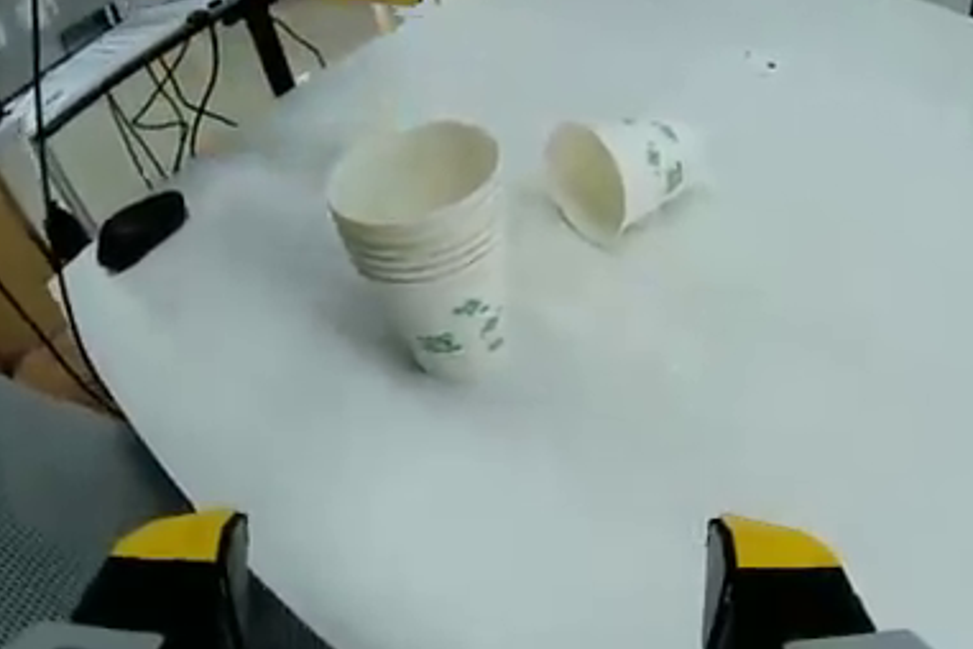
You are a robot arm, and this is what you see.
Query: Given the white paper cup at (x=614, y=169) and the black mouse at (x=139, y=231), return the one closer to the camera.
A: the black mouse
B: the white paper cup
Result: B
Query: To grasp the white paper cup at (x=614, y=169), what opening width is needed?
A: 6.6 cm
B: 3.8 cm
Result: A
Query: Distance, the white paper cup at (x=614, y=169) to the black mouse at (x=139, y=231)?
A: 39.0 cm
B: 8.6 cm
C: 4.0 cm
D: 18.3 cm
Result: A
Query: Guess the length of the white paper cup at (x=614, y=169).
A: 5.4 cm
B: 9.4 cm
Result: B
